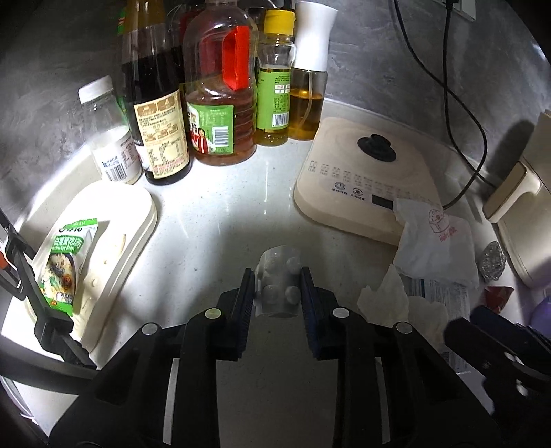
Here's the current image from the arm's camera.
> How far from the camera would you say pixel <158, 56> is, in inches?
Roughly 4.9 in
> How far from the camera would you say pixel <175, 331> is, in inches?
Roughly 2.9 in
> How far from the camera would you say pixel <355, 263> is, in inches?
Roughly 6.7 in
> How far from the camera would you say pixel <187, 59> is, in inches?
Roughly 5.8 in
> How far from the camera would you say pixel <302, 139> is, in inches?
Roughly 11.8 in
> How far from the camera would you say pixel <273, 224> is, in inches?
Roughly 7.6 in
